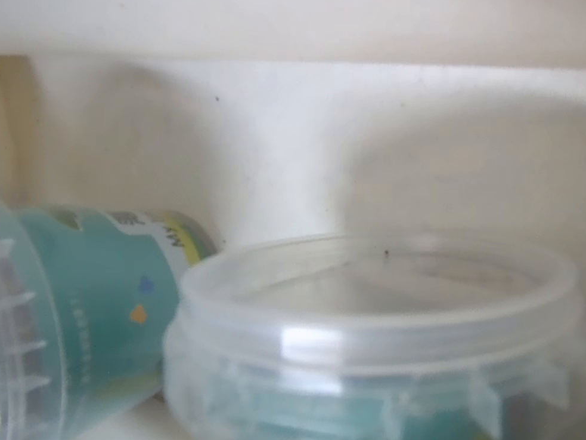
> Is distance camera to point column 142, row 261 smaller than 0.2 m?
Yep
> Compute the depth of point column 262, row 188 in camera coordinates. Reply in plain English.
Depth: 0.125 m.
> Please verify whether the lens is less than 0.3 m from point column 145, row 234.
Yep
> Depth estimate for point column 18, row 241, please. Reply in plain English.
Somewhere near 0.112 m.
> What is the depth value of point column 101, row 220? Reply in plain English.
It's 0.129 m away.
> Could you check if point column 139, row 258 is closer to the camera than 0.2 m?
Yep
